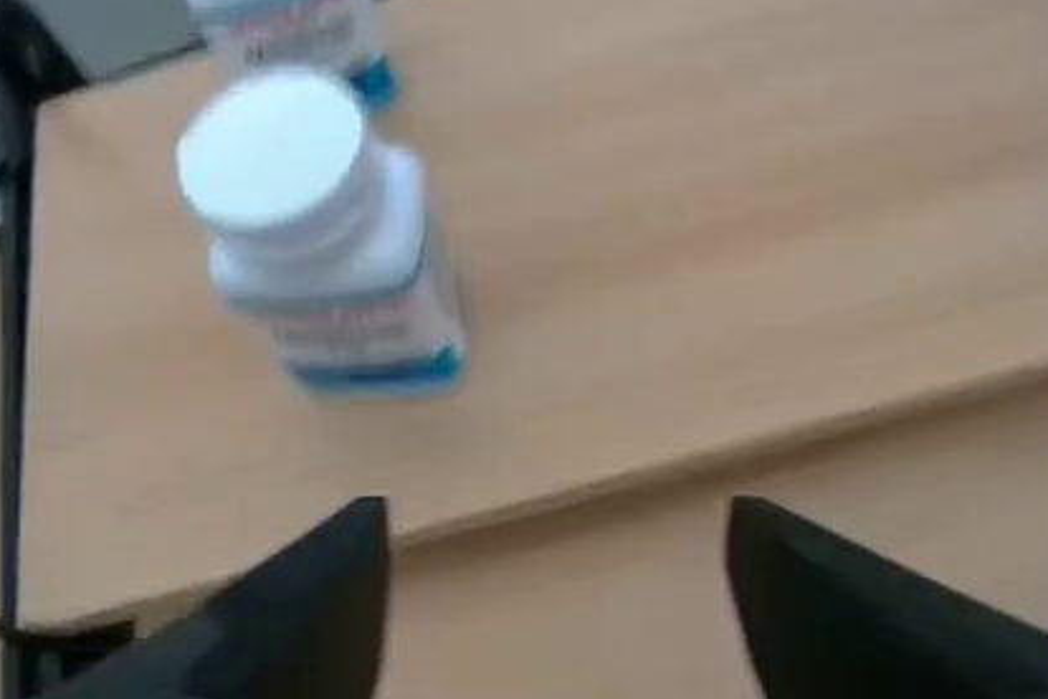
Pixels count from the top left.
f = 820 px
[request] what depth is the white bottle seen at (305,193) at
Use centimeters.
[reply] Maybe 16.4 cm.
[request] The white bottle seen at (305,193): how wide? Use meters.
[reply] About 0.051 m, judging by the image.
